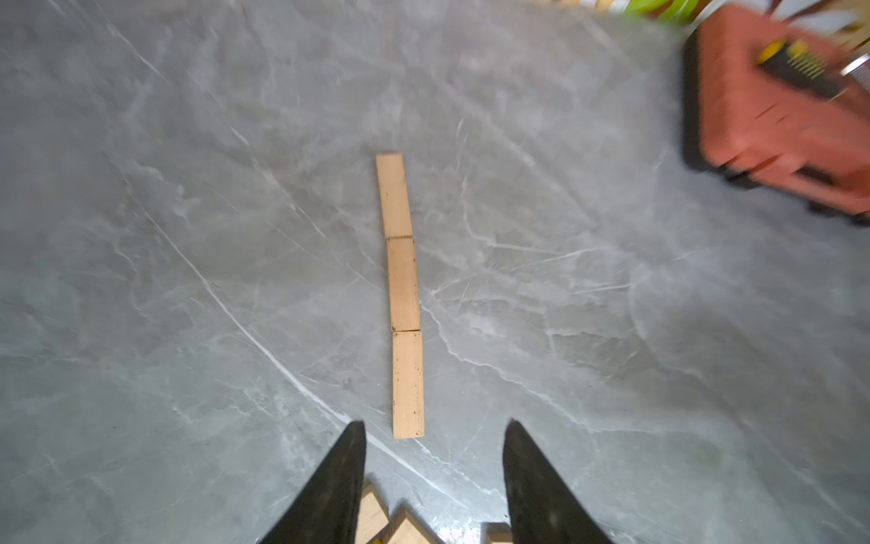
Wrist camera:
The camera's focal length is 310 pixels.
How far ahead of your fingertips is the plain wooden block at (373, 520), counting only the way the gripper faces? Tell me briefly. Estimated 57 millimetres.
After going 51 millimetres forward, am I still short of the plain light-wood plank at (409, 414)? Yes.
Should the end effector go left or right so it's aligned with the plain wooden block at (373, 520)? Answer in a sentence. I'm going with left.
In this wrist-cam shot, is the plain wood block at (400, 246) right of the fingers? No.
How far do I need to slide sideways to line up with the plain light-wood plank at (409, 414)? Reply in plain English. 18 millimetres left to line up with the plain light-wood plank at (409, 414).
Along the approach axis only, how far from the fingertips to the plain wood block at (400, 246)? Tell me briefly. 182 millimetres ahead.
